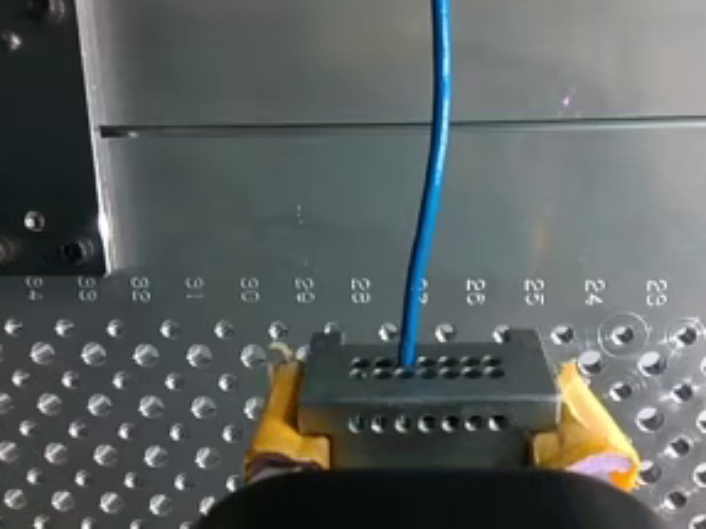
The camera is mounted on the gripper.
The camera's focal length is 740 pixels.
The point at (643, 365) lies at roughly 24.6 cm from the camera.
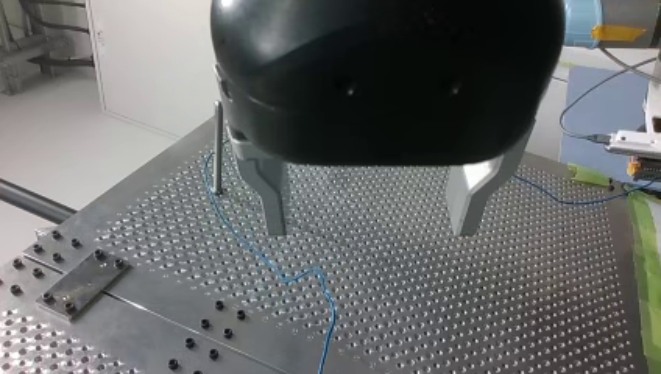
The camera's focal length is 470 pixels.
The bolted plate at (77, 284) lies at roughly 56.4 cm from the camera.
